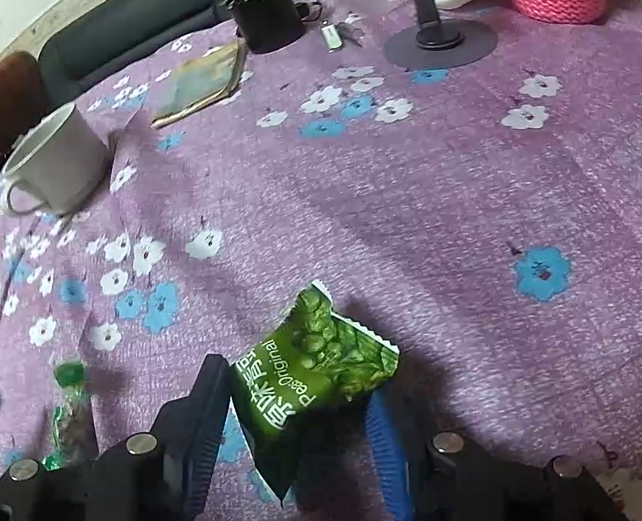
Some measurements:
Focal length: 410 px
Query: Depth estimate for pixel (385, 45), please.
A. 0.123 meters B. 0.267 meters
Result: B.
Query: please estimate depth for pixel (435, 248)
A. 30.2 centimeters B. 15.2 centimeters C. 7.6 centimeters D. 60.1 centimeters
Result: B.
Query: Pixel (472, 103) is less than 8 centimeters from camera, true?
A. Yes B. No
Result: B.
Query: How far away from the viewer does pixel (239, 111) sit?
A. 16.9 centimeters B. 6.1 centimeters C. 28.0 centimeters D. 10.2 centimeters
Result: C.
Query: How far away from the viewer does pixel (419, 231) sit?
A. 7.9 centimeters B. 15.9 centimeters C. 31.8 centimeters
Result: B.
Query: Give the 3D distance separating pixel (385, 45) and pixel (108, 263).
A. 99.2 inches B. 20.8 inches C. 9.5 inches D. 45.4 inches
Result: C.
